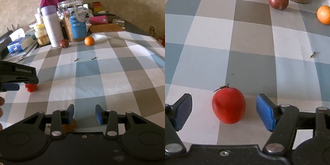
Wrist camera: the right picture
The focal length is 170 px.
What's the grasp width for the tomato at <228, 105>? No need to be exact.
Answer: Close to 3 cm.
Q: distance between the orange at <325, 14> and the checked cloth at <200, 35>? No need to be exact.
Answer: I'd say 24 cm.
